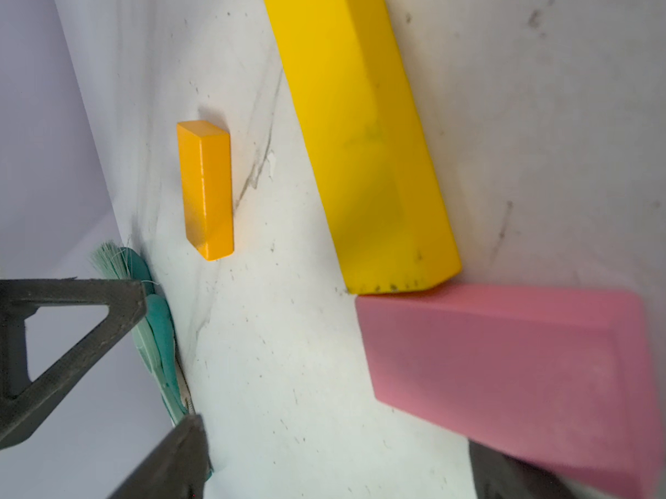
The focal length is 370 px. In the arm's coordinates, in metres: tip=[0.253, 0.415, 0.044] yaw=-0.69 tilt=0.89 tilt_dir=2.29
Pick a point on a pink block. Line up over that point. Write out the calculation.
Pink block: at (512, 372)
Where the gripper would land: (382, 400)
Error right in the picture ≈ 0.031 m
Error up in the picture ≈ 0.030 m
Picture right, in the arm's axes = (cos(yaw), sin(yaw)) = (cos(-0.69), sin(-0.69)) = (0.771, -0.637)
Picture up, in the arm's axes = (-sin(yaw), cos(yaw)) = (0.637, 0.771)
Move = error right × picture right + error up × picture up = 0.031 × (0.771, -0.637) + 0.030 × (0.637, 0.771) = (0.043, 0.003) m
Target = tip + move = (0.253, 0.415) + (0.043, 0.003) = (0.296, 0.418) m
Length of the move = √(0.043² + 0.003²) = 0.043 m
Already lined up (within 0.02 m)? 0.043 ≥ 0.02, so no
